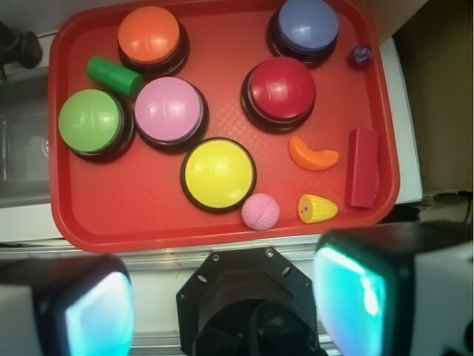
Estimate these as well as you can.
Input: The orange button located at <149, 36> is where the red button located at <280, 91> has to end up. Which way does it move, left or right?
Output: left
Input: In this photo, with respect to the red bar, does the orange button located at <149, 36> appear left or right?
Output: left
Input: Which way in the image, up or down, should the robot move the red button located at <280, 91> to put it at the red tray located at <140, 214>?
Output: down
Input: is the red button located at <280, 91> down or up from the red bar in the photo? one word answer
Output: up
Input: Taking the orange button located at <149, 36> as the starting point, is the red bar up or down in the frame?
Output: down
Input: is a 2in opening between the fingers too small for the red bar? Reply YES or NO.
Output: NO
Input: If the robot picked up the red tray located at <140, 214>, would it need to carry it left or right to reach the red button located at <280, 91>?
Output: right
